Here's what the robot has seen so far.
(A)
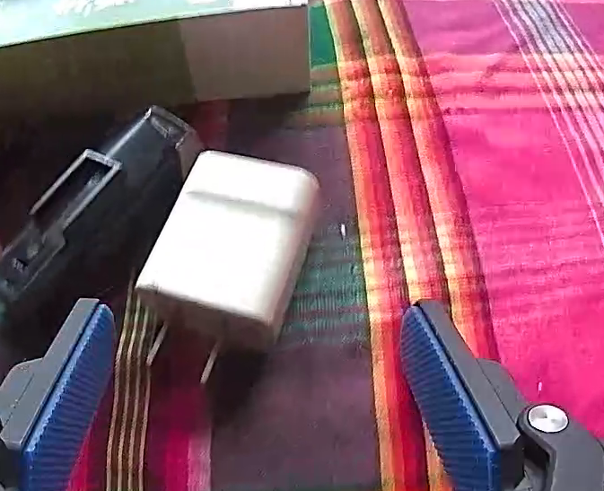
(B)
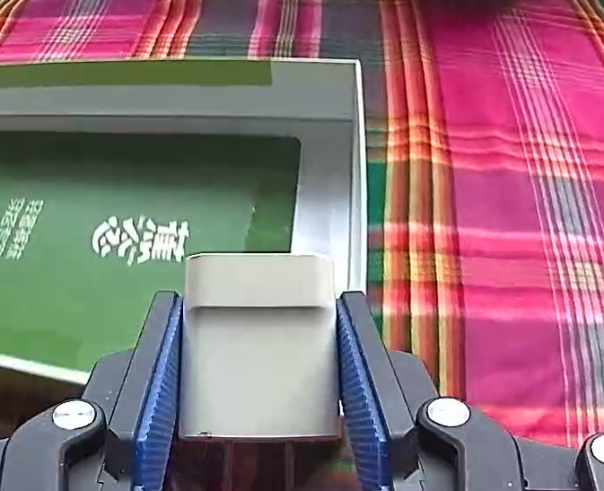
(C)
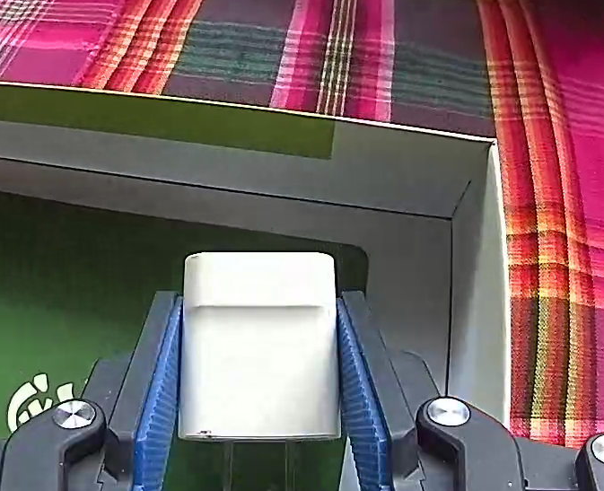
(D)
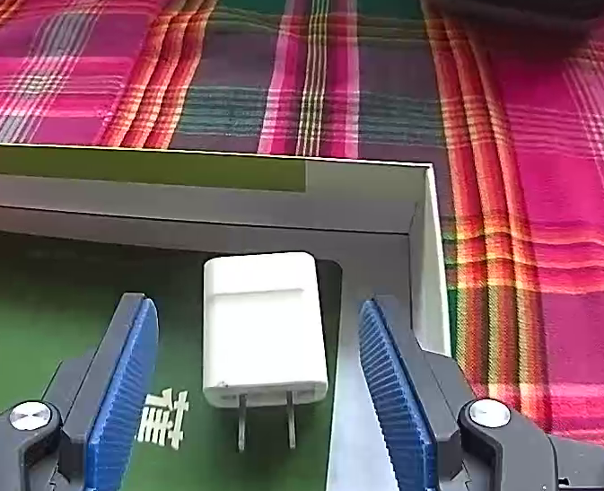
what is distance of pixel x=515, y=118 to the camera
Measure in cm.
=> 22.5 cm
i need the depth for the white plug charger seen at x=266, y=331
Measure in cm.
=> 14.6 cm
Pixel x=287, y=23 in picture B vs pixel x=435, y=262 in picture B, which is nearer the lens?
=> pixel x=435, y=262 in picture B
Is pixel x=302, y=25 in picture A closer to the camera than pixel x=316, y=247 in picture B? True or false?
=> true
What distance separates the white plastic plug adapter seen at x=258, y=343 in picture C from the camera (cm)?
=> 11.0 cm
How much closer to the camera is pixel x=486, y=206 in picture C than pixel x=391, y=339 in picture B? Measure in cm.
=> 7.3 cm
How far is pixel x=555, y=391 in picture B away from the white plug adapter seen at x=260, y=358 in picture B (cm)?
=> 12.6 cm
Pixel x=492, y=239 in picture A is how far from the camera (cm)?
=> 14.3 cm
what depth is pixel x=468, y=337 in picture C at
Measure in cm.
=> 12.1 cm
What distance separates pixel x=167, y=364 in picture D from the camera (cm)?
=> 16.1 cm
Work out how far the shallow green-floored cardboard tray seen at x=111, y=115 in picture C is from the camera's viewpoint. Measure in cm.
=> 12.9 cm
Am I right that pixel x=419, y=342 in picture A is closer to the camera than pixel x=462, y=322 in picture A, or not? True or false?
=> true
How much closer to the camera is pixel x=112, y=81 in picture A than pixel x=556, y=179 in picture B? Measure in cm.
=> 7.7 cm
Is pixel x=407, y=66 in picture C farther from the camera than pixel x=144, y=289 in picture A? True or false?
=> true
